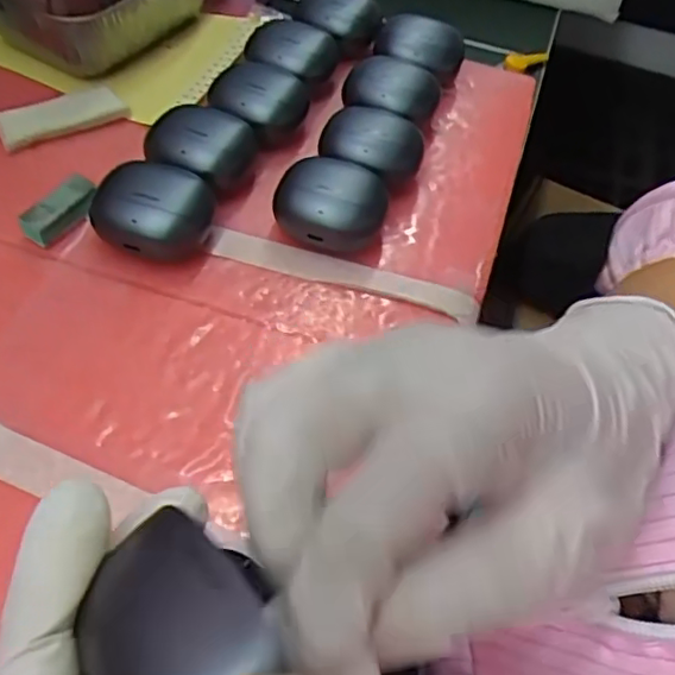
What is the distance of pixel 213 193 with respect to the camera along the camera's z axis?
35.2cm

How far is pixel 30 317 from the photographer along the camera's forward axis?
1.038 feet

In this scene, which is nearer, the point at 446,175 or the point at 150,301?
the point at 150,301

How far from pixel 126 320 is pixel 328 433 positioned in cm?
20.0

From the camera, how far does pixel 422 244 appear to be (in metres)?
0.36

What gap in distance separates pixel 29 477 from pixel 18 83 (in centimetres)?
25.9

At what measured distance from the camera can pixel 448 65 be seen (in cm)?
43.8

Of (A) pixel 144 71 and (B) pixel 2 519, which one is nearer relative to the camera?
(B) pixel 2 519

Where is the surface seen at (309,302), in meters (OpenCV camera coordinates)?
(-0.014, -0.017, 0.333)

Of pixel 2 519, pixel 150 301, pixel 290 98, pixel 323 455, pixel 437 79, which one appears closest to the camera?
pixel 323 455

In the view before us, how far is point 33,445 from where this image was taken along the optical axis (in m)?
0.28

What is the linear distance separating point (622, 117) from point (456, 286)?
3.568 feet

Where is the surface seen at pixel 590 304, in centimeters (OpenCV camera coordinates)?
(8.8, -1.1, 23.9)

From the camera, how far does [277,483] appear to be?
0.483 ft

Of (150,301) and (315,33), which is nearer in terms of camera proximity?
(150,301)

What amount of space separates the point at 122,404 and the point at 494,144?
0.28 meters

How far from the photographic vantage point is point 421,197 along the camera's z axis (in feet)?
1.26

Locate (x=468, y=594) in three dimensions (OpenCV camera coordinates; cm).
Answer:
(2.8, 5.4, 14.4)

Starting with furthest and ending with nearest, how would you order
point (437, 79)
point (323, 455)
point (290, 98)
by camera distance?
point (437, 79) → point (290, 98) → point (323, 455)

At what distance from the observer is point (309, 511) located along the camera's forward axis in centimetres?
14.7

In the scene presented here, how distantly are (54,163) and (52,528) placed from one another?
282 mm

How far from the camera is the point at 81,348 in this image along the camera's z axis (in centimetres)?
31.0
